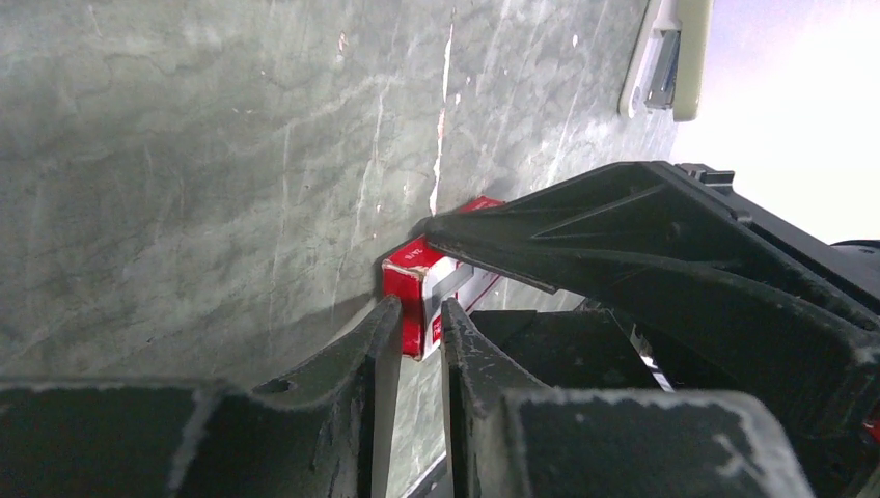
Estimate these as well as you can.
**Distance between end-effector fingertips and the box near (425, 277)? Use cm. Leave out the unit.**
1.0

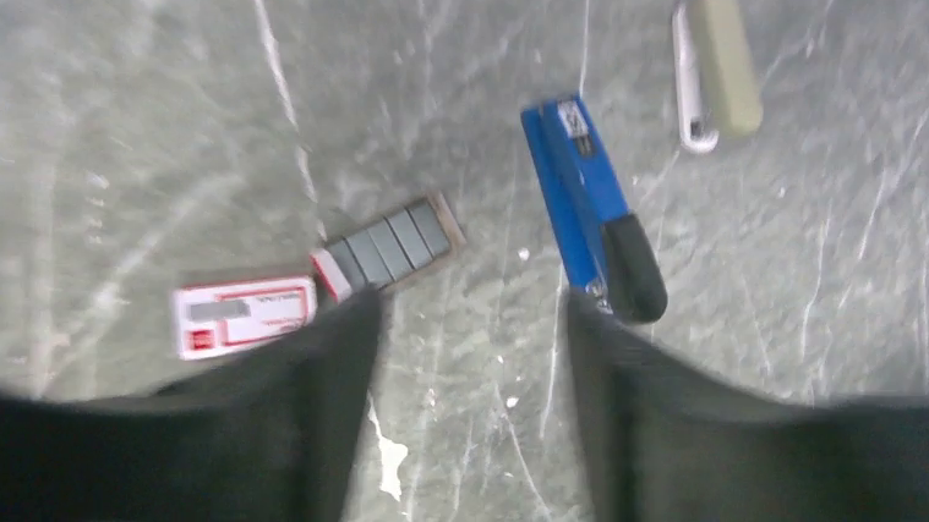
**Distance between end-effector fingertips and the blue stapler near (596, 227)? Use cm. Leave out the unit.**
17.3

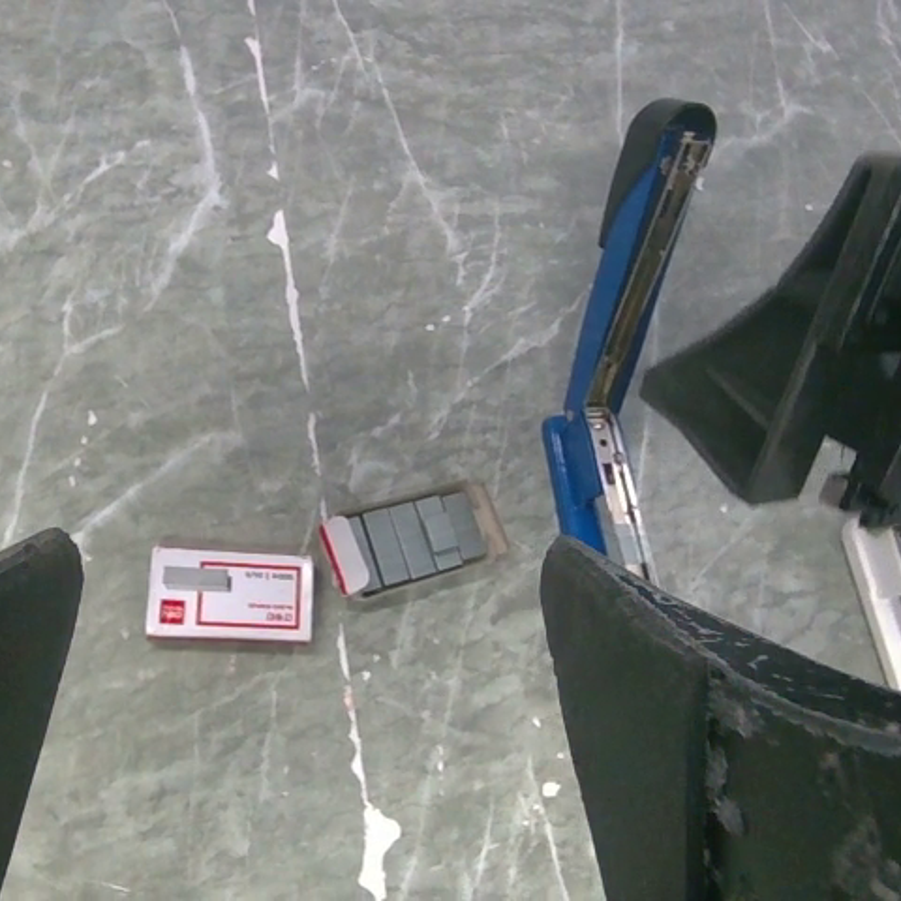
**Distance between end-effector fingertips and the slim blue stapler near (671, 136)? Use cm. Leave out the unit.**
25.6

